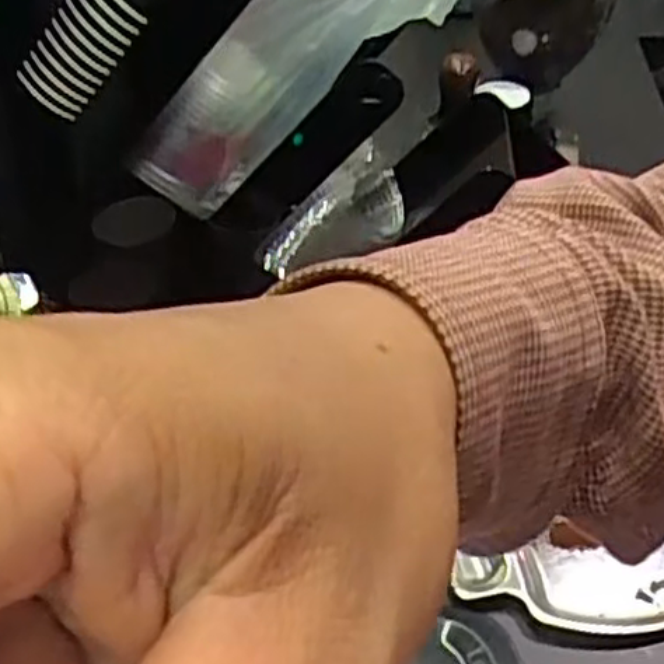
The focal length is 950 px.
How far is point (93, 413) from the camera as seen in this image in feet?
0.316

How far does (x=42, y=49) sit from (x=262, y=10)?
158 mm

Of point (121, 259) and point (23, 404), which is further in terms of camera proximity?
point (121, 259)

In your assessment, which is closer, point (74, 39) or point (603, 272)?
point (603, 272)

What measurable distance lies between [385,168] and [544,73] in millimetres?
440

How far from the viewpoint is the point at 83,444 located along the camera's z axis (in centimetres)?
9.4

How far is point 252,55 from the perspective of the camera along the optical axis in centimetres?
59.6

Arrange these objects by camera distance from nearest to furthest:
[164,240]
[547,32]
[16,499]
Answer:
[16,499] < [164,240] < [547,32]

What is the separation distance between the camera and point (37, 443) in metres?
0.091

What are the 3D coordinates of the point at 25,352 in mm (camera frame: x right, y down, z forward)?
(-32, 2, 97)

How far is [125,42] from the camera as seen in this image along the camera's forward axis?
0.583 m

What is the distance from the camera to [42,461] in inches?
3.55

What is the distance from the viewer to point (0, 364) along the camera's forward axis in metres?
0.095

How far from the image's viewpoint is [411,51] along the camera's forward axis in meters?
0.863

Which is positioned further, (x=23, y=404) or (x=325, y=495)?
(x=325, y=495)

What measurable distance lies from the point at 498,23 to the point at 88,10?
1.859 feet

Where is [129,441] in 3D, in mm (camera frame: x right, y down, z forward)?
(-21, 11, 98)

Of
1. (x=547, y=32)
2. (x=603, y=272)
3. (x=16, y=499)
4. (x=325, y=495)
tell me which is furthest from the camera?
(x=547, y=32)

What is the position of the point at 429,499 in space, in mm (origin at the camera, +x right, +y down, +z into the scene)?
(14, 24, 133)

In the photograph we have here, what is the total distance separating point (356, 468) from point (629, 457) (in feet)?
0.440

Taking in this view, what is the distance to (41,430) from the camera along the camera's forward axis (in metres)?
0.091

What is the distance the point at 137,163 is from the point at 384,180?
175 mm
